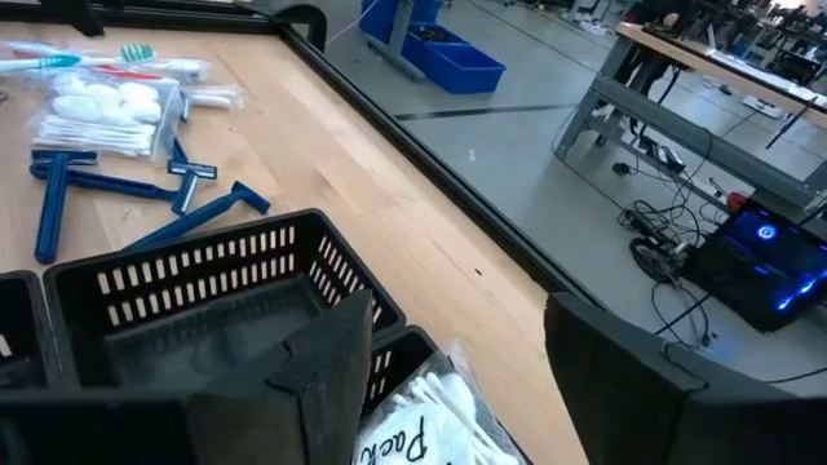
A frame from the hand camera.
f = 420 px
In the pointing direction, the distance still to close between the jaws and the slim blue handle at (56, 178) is 20 centimetres.
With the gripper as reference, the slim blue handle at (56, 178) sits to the left.
